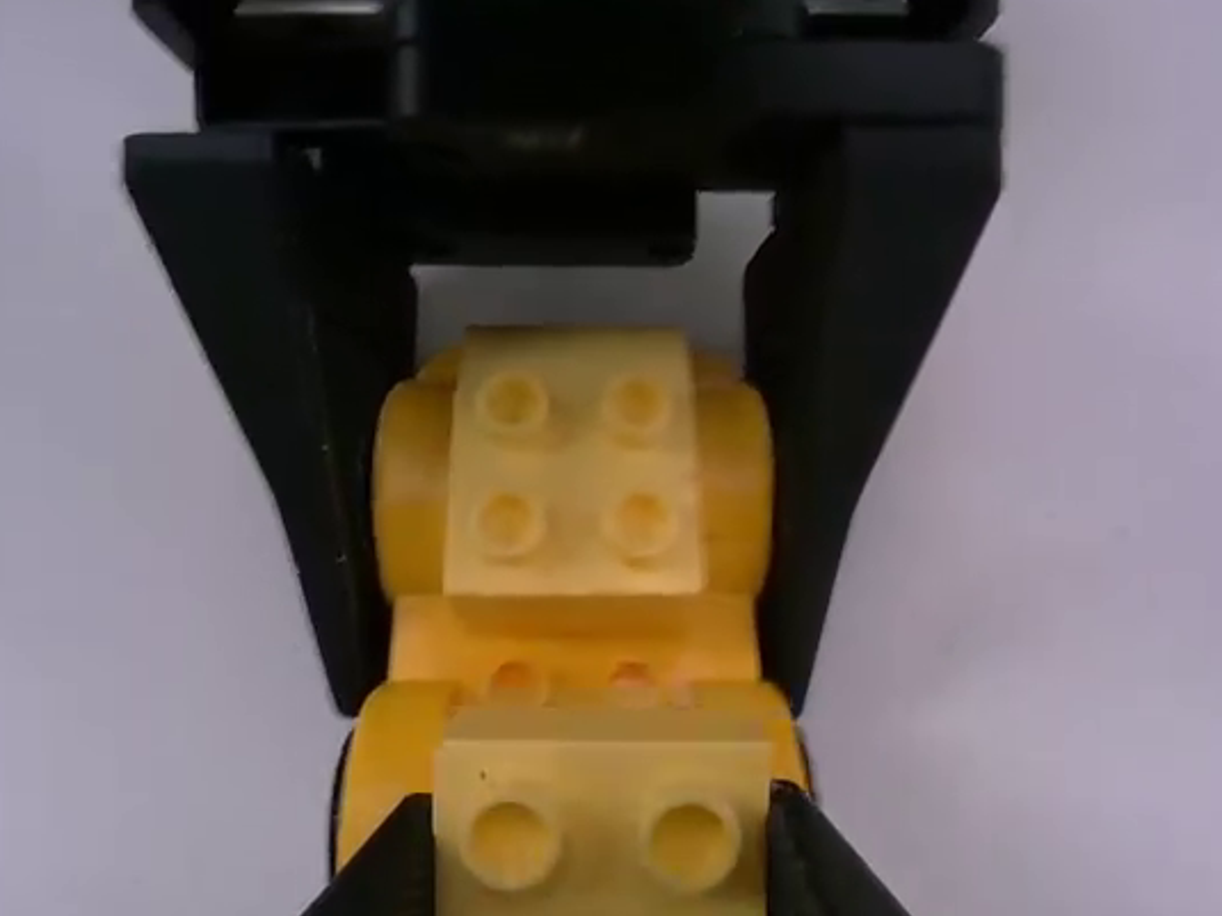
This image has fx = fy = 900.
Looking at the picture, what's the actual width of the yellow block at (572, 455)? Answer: 3.1 cm
